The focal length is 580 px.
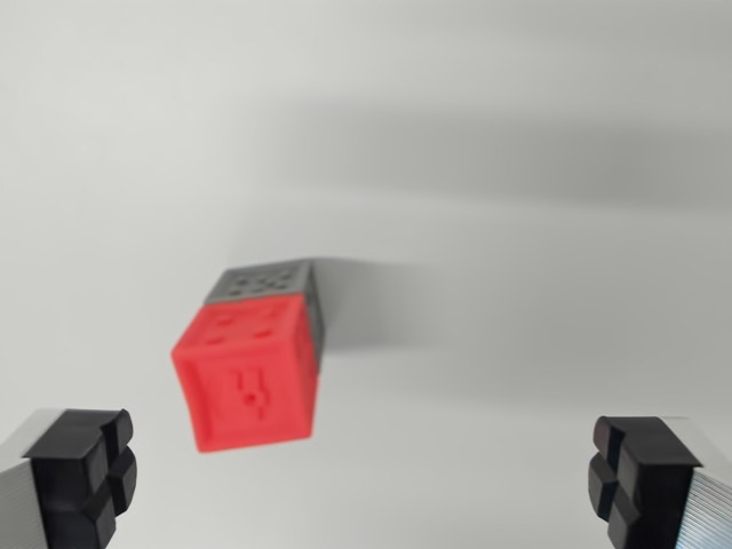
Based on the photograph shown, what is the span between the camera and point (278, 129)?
328 millimetres

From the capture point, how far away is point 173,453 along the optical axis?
39.3 centimetres

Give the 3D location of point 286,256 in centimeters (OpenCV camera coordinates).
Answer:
(-5.3, -1.2, 35.1)

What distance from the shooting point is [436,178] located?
13.34 inches

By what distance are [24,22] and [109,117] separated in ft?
0.203

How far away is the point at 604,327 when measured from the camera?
0.371 meters

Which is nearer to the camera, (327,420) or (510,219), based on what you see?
(510,219)

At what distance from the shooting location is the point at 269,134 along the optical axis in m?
0.329

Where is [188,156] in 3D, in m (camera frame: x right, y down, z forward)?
(-0.106, -0.069, 0.331)

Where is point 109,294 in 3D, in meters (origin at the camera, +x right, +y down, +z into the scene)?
(-0.162, 0.011, 0.356)

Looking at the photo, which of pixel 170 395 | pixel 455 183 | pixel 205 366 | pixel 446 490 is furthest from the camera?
pixel 446 490

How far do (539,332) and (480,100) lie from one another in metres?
0.149

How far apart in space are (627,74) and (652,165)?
0.054 m

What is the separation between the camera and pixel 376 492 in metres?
0.408

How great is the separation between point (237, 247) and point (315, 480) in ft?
0.568

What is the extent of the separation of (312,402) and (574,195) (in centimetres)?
19.4

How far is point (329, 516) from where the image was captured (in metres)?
0.413

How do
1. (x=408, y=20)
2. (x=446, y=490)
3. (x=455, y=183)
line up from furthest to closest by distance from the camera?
(x=446, y=490), (x=455, y=183), (x=408, y=20)

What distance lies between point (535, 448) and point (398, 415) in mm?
98

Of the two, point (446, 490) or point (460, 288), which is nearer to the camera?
point (460, 288)

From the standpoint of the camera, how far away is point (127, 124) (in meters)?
0.325

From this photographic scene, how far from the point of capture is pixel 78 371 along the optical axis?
1.220 feet
